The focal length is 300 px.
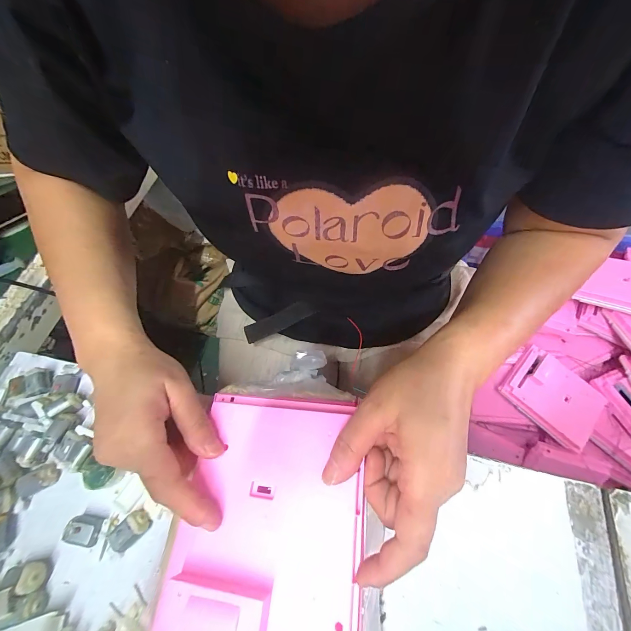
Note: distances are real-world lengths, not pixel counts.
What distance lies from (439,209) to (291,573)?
24.5 cm

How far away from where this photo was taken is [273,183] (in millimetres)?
173

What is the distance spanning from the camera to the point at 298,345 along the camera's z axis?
15.59 inches

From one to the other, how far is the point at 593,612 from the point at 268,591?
234 millimetres

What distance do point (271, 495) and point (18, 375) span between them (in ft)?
1.080

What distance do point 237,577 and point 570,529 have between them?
25.6 centimetres

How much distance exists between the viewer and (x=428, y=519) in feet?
0.553

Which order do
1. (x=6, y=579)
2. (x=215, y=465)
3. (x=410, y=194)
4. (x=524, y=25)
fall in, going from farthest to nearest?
(x=6, y=579) > (x=215, y=465) > (x=410, y=194) > (x=524, y=25)

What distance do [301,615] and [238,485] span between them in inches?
3.17

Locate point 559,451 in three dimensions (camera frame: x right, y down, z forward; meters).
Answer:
(0.443, 0.247, 0.545)

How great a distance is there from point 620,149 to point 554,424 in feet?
1.780

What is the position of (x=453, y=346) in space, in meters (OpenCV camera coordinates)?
(0.098, 0.022, 0.213)

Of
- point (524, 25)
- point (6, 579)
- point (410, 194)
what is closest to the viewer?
point (524, 25)

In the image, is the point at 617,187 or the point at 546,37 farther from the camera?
the point at 617,187

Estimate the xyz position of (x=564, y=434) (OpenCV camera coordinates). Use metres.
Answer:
(0.451, 0.215, 0.541)

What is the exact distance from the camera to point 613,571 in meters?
0.220

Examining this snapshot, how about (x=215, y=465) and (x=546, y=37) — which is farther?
(x=215, y=465)

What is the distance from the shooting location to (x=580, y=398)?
0.567m

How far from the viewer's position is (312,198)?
0.178 m

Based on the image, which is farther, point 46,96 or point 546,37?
point 46,96

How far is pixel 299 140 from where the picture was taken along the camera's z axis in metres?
0.162

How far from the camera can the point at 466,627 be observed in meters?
0.216

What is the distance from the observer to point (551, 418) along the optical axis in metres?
0.556
